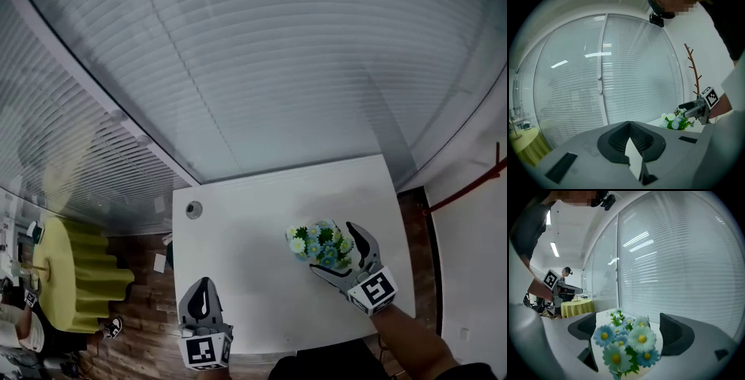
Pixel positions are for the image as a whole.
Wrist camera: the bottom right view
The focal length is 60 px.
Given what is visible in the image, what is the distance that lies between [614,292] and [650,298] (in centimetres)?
40.4

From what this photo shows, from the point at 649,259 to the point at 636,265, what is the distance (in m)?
0.113

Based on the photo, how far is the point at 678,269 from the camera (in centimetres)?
23.4

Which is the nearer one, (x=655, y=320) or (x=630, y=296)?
(x=655, y=320)

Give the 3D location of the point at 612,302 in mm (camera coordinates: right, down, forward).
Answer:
(-188, 215, 670)

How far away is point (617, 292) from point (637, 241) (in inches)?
20.31

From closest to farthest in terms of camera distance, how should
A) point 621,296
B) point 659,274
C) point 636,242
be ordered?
point 659,274 < point 636,242 < point 621,296

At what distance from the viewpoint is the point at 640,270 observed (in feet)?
1.301

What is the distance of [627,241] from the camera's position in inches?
18.49

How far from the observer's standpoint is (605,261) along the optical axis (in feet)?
2.514

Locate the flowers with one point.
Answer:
(625,342)

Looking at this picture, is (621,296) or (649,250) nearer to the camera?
(649,250)

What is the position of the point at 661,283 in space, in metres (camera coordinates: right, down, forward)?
(0.205, -0.008, 0.304)

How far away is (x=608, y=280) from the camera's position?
27.95 inches

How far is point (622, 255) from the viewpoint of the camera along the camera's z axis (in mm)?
521

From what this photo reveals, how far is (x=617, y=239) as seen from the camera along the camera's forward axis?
1.849 feet

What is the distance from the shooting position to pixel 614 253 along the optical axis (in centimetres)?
61.5

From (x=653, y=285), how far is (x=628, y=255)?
339 millimetres
